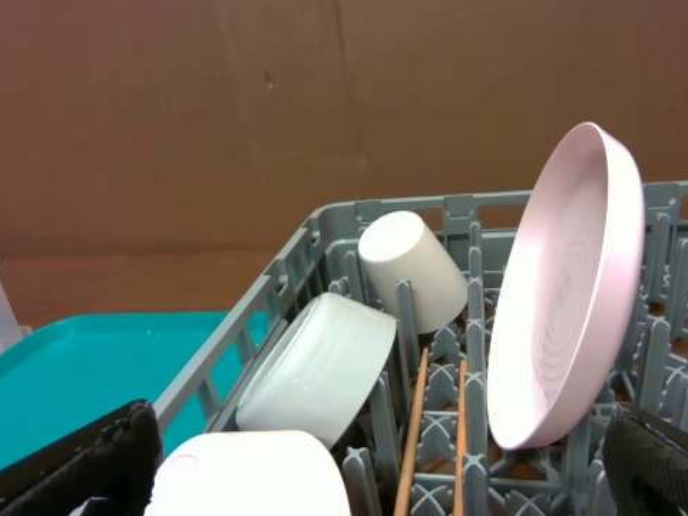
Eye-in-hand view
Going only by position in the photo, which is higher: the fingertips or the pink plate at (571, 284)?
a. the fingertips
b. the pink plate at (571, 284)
b.
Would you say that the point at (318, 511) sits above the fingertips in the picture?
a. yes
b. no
b.
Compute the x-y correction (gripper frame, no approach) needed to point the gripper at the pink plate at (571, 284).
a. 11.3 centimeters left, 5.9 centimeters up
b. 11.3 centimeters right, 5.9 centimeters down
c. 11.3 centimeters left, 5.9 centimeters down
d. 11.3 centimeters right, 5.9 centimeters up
b.
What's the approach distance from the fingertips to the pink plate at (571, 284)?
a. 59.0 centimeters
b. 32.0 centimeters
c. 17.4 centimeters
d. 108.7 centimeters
c.
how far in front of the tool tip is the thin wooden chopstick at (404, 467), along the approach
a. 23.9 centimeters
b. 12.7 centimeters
b.
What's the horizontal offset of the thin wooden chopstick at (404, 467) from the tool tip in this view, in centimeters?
1.4 centimeters right
